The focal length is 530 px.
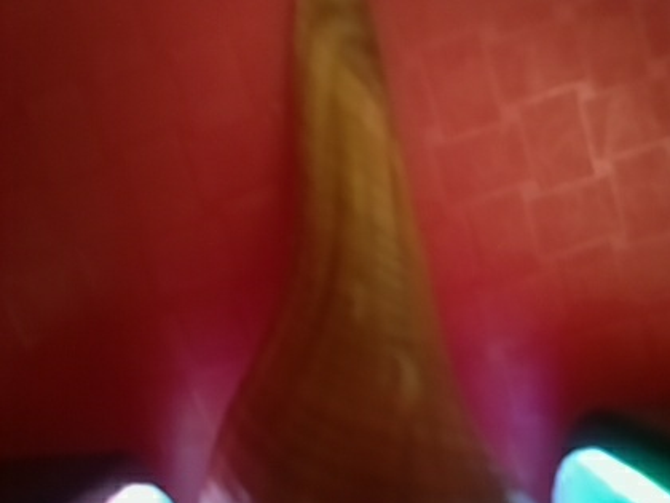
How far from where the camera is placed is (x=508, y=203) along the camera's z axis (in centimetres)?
6.9

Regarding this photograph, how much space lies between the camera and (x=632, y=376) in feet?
0.233

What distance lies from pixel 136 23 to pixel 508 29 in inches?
1.89

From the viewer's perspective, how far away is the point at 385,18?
0.067 meters

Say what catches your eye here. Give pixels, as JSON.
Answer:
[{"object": "tan-brown striped shell", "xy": [364, 414]}]

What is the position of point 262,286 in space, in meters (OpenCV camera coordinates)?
(-0.010, 0.005, 0.072)

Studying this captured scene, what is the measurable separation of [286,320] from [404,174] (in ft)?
0.080

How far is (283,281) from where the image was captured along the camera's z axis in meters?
0.070

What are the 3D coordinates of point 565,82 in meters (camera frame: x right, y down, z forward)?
(0.030, -0.022, 0.067)

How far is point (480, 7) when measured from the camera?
6.7cm

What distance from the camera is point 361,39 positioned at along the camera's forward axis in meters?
0.067

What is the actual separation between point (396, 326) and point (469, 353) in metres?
0.012

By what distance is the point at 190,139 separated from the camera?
7.1 centimetres

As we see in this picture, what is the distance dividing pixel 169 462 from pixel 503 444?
0.154 ft

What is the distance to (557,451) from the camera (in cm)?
7.0
